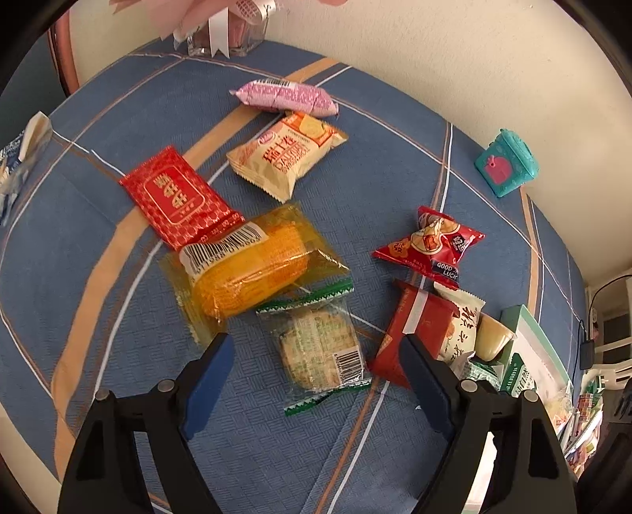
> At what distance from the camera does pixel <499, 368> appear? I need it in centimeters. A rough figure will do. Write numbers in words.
Sixteen centimetres
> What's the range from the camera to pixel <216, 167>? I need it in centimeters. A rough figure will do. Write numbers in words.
Eighteen centimetres
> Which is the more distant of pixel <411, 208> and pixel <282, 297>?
Pixel <411, 208>
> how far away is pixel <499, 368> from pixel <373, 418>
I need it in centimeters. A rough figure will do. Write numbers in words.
Thirteen centimetres
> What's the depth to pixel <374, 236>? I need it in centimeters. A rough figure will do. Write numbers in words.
Twenty centimetres
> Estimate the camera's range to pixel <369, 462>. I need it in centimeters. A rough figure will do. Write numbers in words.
Fourteen centimetres
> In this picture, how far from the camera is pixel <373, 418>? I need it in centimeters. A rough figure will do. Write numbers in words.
Fifteen centimetres
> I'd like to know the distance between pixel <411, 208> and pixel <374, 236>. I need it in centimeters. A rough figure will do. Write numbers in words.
Six centimetres
